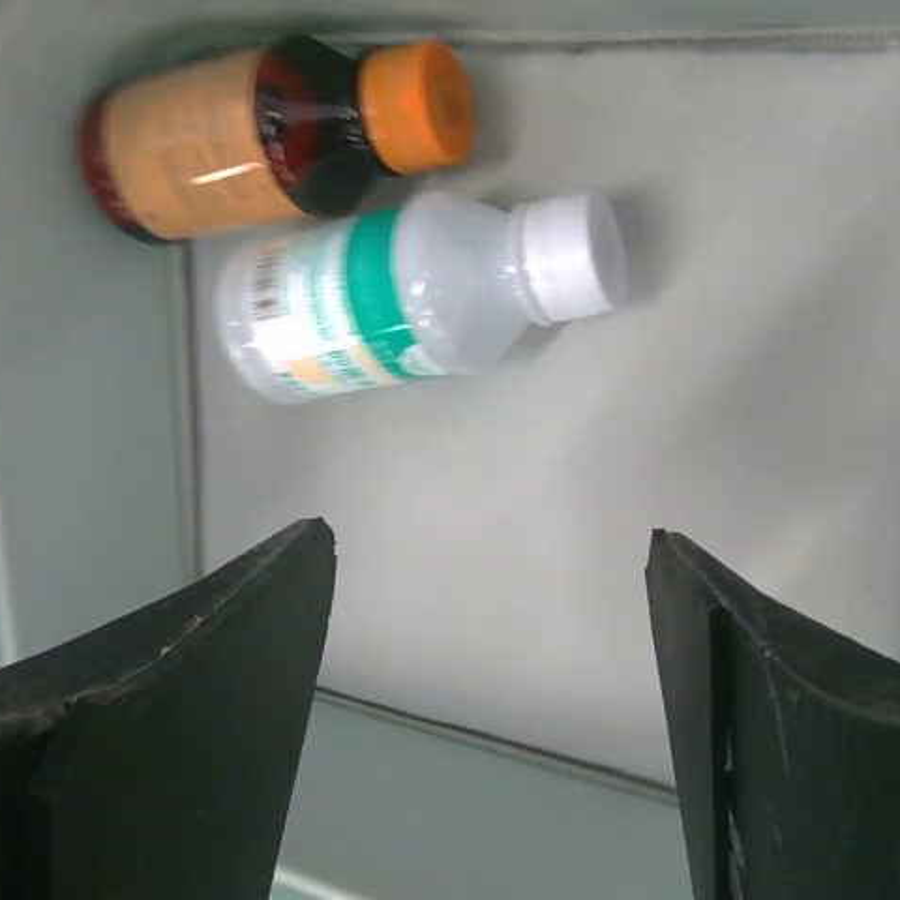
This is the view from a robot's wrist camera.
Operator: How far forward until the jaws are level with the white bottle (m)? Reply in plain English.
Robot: 0.067 metres or so.
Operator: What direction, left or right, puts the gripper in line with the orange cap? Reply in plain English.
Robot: The answer is left.
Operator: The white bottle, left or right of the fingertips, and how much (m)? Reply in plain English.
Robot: Maybe 0.025 metres left.
